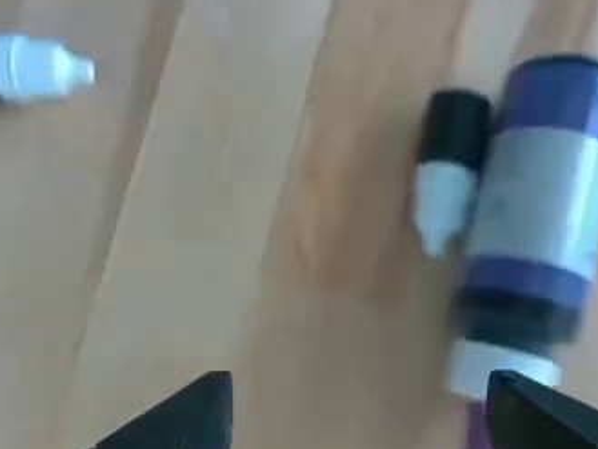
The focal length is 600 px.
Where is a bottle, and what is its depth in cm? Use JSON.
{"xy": [551, 160], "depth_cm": 16.3}
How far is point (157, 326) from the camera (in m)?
0.178
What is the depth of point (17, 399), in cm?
17.2
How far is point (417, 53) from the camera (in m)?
0.195
